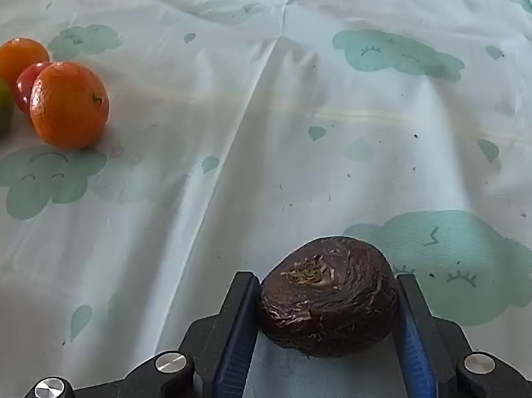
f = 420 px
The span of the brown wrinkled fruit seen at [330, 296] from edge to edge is 3.5 centimeters.
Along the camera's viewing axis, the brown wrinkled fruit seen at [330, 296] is 10.0 centimeters out.
